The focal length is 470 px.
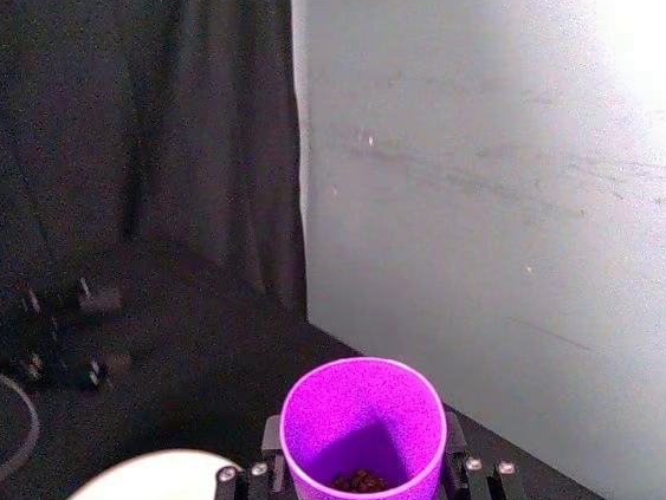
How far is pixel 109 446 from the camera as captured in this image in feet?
1.412

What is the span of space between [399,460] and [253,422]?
32.0 cm

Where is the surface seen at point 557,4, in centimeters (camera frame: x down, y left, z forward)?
(-29.8, -27.2, 56.8)

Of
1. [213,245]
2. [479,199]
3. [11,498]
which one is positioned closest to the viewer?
[11,498]

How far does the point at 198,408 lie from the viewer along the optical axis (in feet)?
1.548

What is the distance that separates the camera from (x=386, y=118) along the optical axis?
79.6cm

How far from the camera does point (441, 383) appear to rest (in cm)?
87.5

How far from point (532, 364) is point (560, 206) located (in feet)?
0.845

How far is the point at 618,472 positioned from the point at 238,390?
0.581 metres

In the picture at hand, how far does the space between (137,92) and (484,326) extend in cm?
69.8

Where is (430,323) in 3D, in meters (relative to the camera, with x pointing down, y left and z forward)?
(0.135, -0.177, 0.852)

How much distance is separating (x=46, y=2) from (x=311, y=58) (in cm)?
42.7

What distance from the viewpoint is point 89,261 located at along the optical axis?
758mm

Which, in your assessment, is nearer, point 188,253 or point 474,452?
point 474,452

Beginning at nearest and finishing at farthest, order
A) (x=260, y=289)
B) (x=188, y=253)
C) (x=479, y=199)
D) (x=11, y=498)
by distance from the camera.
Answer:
(x=11, y=498), (x=479, y=199), (x=188, y=253), (x=260, y=289)

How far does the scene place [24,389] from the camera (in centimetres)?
35.2

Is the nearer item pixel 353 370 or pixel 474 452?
pixel 353 370

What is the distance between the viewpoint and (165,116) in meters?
0.817

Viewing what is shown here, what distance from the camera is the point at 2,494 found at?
0.384m

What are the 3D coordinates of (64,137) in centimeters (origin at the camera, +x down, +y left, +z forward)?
(-17.9, 42.8, 73.8)

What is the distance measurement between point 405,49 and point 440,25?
6.9 centimetres

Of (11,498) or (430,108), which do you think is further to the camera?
(430,108)

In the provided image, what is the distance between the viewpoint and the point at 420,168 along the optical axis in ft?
2.537
